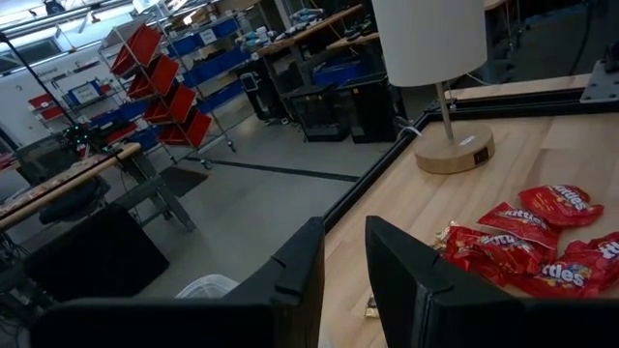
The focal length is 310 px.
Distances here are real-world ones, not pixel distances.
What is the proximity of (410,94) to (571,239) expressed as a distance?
2.964 m

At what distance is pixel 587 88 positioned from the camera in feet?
1.849

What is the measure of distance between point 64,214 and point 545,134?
356.0cm

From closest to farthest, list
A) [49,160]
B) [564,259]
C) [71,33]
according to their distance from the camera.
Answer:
[564,259], [49,160], [71,33]

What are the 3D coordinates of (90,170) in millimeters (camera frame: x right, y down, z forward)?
(-1554, -43, 2181)

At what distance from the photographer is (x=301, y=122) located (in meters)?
3.365

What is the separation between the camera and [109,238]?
6.657ft

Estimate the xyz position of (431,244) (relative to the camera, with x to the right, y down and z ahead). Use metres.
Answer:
(0.166, 0.093, 0.432)

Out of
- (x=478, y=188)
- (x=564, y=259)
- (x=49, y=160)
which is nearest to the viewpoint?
(x=564, y=259)

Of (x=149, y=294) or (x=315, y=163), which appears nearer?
(x=149, y=294)

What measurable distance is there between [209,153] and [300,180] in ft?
7.392

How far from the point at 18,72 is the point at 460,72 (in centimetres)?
576.8

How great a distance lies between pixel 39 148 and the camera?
2955mm

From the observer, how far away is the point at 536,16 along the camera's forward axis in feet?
10.260

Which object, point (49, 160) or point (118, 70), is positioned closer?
point (49, 160)

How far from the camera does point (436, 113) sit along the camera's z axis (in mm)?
736

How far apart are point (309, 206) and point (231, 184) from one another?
1.242 metres

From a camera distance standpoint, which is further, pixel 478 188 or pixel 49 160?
pixel 49 160

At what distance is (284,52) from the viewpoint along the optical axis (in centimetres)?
379.5

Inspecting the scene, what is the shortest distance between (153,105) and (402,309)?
13.518 feet

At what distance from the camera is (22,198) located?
7.184 feet

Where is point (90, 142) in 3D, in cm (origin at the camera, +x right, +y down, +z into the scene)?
(-177.3, -27.4, 248.8)

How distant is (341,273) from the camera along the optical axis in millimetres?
452
